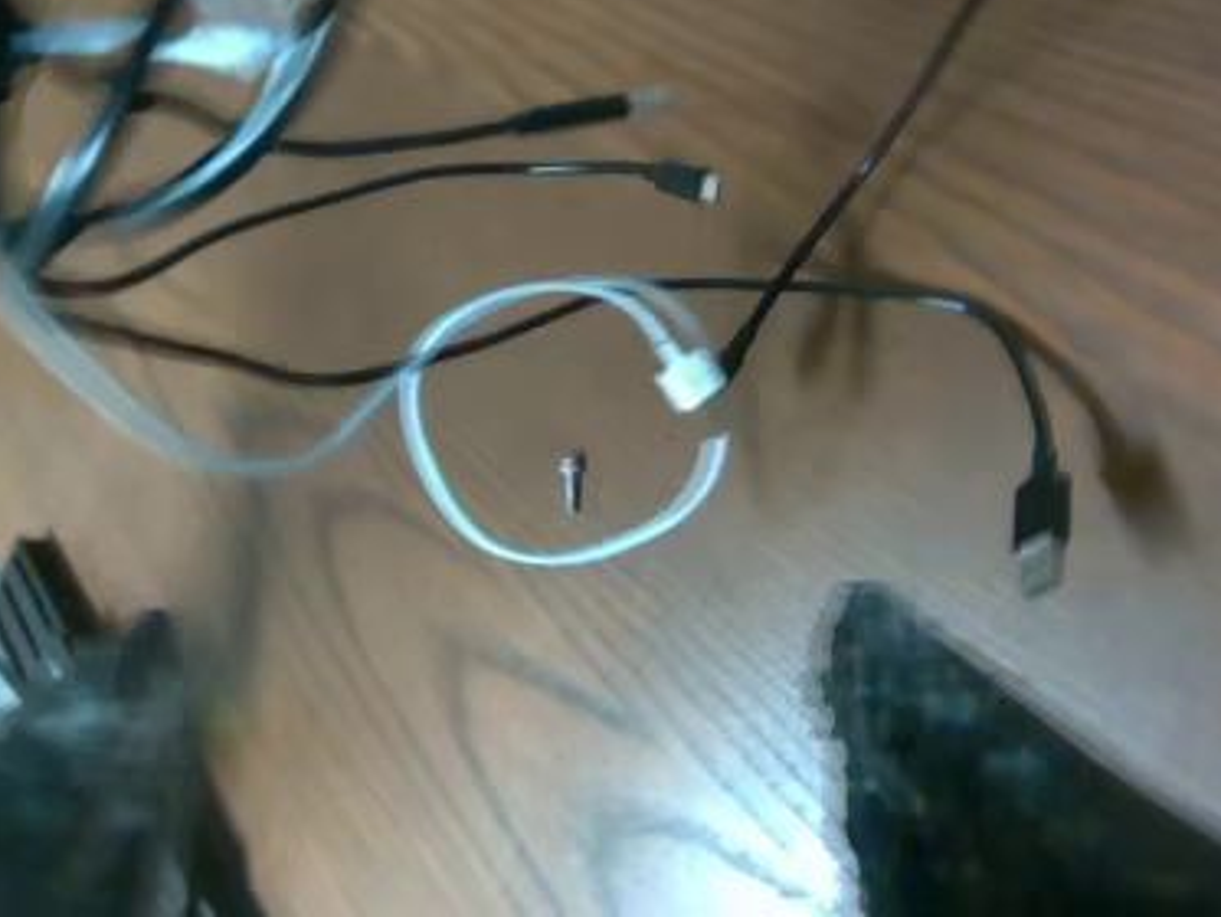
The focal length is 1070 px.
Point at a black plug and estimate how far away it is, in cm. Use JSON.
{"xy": [1045, 492], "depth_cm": 30.6}
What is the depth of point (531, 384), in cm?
45.3
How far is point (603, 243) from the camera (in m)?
0.44
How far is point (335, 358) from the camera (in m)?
0.55
